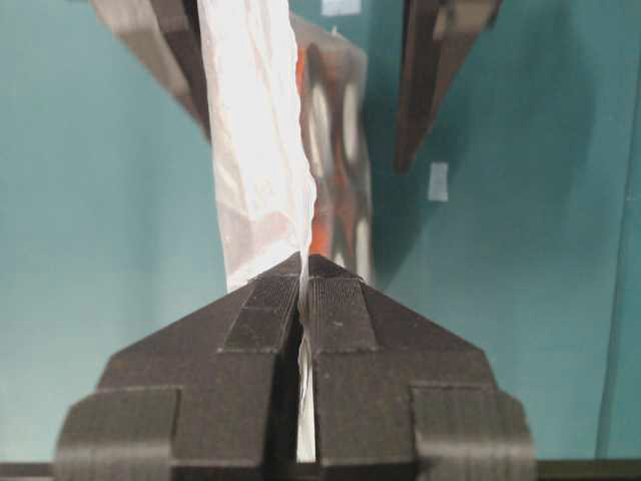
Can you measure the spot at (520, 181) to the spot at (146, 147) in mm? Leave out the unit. 155
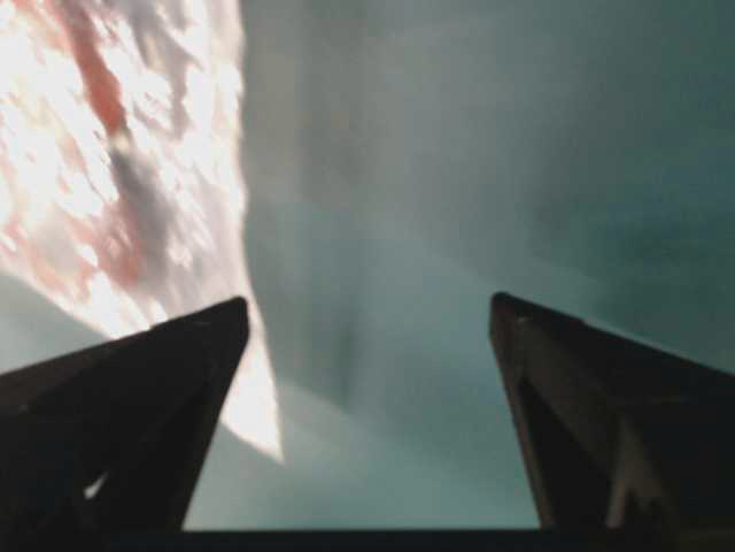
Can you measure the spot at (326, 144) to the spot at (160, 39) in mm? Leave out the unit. 65
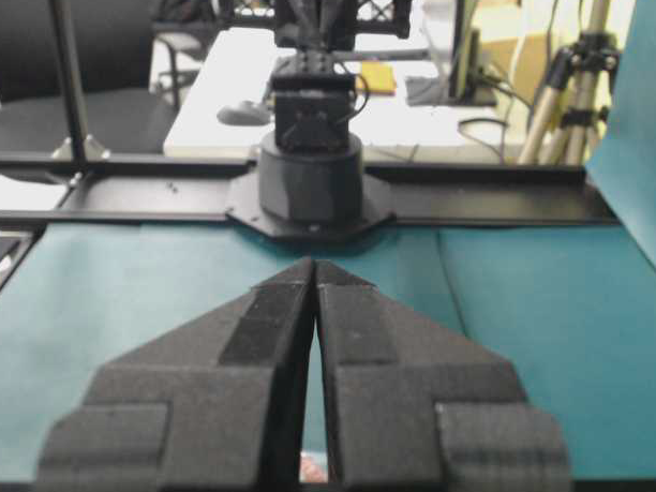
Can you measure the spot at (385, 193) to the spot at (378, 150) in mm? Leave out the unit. 345
